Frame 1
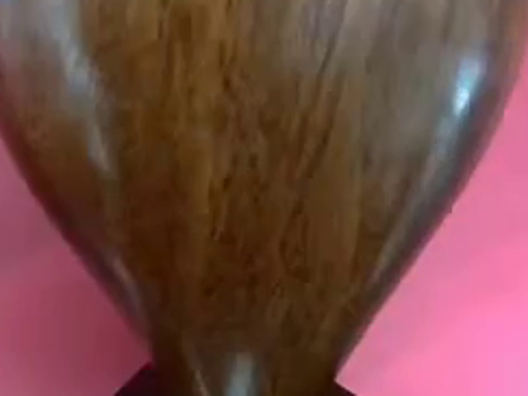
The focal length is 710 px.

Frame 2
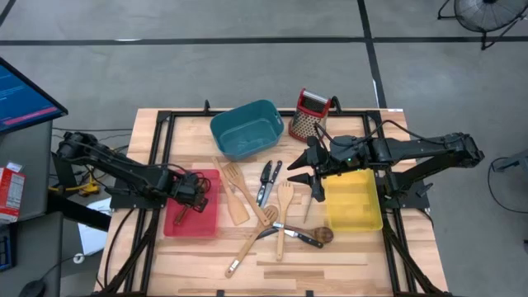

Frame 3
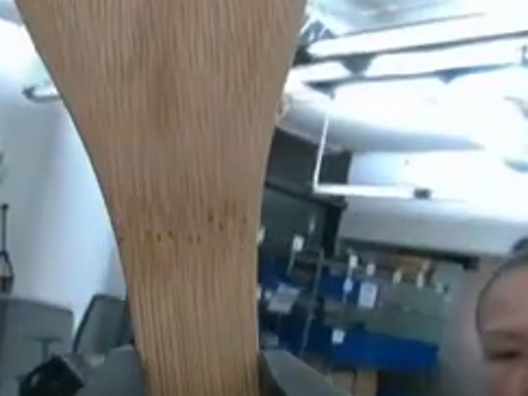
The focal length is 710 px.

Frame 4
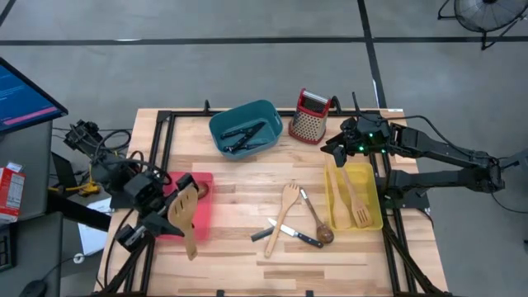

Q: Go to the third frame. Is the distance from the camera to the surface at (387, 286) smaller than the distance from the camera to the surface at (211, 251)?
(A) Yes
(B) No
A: B
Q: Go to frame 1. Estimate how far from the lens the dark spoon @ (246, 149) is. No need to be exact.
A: 3 in
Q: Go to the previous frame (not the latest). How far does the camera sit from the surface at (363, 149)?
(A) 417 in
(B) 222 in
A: B
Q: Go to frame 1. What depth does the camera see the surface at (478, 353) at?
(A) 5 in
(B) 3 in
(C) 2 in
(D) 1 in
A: A
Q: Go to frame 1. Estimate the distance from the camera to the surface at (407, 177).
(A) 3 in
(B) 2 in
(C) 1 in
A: A
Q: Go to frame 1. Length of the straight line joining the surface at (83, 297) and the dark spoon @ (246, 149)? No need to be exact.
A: 2 in
